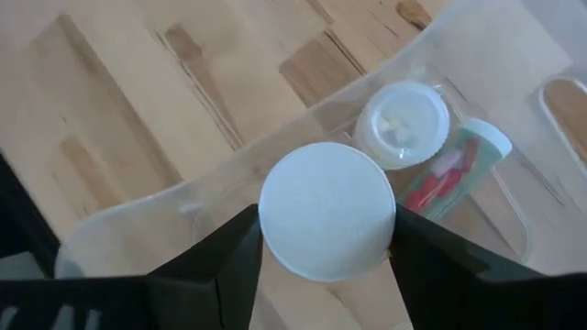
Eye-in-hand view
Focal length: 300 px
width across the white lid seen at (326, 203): 43 mm
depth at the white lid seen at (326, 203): 94 mm
